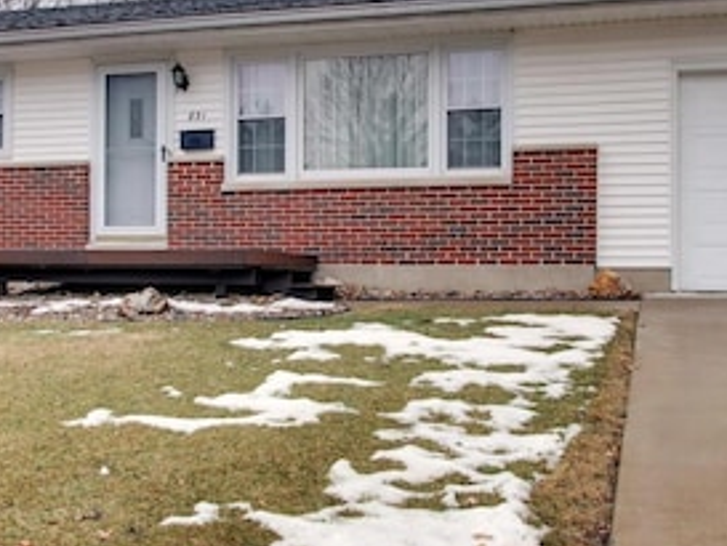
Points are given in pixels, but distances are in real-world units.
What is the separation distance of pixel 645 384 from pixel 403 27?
19.1 feet

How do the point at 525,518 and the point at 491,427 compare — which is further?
the point at 491,427

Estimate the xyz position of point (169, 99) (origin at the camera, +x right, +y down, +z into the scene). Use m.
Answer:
(-2.27, -2.03, 10.94)

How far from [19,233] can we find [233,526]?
9277mm

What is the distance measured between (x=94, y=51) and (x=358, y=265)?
13.2ft

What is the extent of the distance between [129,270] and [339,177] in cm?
246

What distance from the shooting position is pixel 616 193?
9613 millimetres

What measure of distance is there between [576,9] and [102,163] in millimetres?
5706

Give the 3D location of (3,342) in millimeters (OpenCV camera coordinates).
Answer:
(-2504, 474, 6628)

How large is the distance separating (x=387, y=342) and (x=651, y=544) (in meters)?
3.60

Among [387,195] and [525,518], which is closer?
[525,518]

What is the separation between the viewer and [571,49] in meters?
9.73

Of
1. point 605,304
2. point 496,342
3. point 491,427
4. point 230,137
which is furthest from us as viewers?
point 230,137

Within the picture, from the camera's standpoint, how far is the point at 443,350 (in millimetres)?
6092

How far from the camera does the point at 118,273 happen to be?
997 cm

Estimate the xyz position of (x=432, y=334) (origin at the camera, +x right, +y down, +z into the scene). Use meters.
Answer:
(0.50, 0.43, 6.78)

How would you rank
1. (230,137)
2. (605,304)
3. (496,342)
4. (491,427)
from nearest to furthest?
(491,427), (496,342), (605,304), (230,137)

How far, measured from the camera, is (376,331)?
695cm

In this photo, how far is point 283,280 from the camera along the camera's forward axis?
9.90 metres

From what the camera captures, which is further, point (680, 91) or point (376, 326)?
point (680, 91)

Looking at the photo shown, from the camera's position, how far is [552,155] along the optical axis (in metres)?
9.75

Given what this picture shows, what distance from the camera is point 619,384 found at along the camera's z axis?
16.7ft

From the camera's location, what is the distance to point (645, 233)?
31.3 feet
